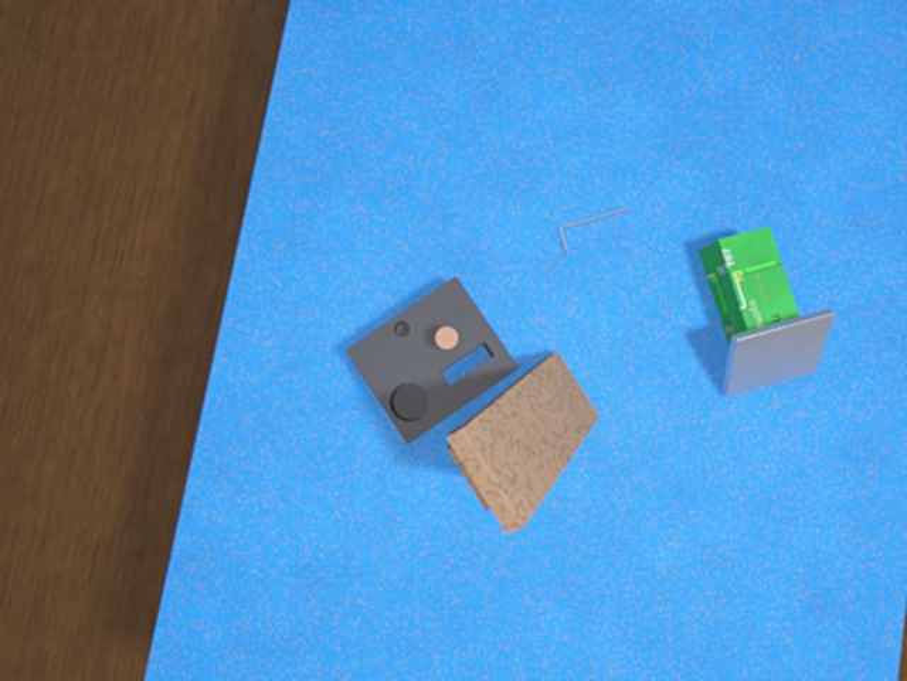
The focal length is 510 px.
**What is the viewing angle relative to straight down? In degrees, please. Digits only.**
4

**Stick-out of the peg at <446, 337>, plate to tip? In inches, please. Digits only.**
0.9

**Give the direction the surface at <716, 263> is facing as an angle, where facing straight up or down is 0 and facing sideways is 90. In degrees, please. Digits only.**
90

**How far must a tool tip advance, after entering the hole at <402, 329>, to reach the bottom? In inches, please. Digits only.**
0.6

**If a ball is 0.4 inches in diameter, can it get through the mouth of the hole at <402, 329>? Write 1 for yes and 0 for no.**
1

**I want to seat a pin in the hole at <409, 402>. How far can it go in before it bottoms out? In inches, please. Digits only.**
1.1

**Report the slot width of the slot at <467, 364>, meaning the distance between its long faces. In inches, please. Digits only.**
0.6

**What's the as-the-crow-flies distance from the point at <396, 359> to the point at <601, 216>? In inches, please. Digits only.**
10.3

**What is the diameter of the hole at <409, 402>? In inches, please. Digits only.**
1.5

